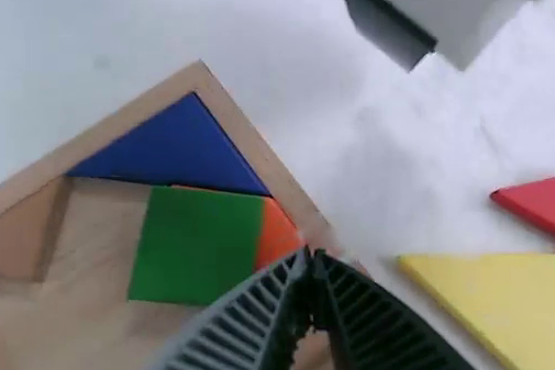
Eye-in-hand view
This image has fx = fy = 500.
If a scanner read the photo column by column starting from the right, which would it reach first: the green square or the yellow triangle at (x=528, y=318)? the yellow triangle
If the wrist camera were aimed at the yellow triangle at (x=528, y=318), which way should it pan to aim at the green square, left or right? left
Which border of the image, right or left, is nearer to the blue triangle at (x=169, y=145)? left
